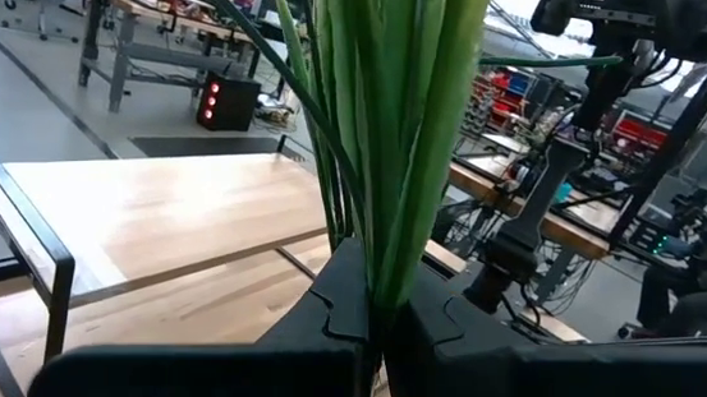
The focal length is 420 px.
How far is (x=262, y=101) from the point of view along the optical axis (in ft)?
14.792

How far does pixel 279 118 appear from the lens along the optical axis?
4.578 meters

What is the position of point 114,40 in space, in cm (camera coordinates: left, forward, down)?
(216.1, 359.4, -143.1)

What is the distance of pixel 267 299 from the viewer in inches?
22.86

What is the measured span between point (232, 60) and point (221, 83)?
508mm

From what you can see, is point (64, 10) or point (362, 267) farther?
point (64, 10)

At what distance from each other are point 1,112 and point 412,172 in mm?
3375

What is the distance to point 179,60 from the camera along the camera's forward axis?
340.8 cm

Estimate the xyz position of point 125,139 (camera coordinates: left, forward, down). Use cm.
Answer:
(160.4, 283.0, -41.4)

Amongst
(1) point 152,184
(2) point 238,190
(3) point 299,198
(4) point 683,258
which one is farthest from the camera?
(4) point 683,258

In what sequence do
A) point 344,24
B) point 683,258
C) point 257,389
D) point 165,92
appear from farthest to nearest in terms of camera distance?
point 165,92 > point 683,258 > point 344,24 > point 257,389

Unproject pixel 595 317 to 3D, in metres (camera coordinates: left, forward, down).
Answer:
(-1.720, 3.026, 0.848)

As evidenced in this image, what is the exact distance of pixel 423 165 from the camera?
7.9 cm

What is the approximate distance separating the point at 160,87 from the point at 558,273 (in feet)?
13.130

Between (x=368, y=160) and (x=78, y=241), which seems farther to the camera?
(x=78, y=241)

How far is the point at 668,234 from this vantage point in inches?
86.22

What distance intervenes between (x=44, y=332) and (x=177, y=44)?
4099 mm

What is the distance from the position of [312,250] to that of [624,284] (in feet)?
13.124

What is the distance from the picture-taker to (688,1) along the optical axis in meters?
0.432

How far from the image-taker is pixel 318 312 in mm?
67

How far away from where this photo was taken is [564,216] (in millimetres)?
1721

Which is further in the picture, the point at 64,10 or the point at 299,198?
the point at 64,10

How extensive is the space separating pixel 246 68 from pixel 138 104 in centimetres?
110.2
